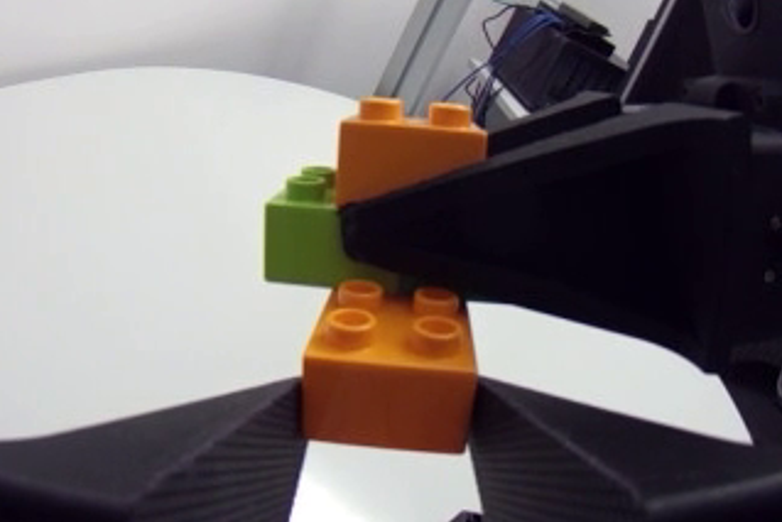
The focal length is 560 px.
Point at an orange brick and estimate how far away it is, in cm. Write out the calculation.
Position in the image: (391, 346)
Opposite edges: (304, 356), (474, 374)
Apparent size = sqrt((474 - 304)**2 + (374 - 356)**2) = 171 px
Physical size ~ 2.9 cm
Depth = focal length * physical size / apparent size = 560 * 2.9 / 171 = 9.5 cm
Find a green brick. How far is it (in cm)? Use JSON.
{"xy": [302, 243], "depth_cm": 12.0}
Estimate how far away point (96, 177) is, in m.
0.46
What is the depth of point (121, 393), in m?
0.32
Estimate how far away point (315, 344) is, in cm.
9.8
